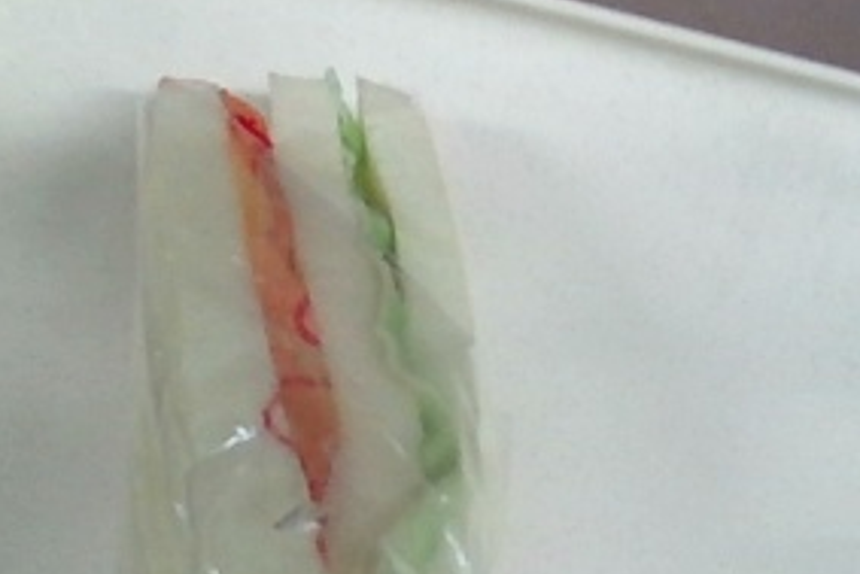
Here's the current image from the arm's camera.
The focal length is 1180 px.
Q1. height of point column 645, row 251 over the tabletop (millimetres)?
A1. About 0 millimeters.

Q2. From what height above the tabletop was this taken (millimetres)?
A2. About 261 millimeters.

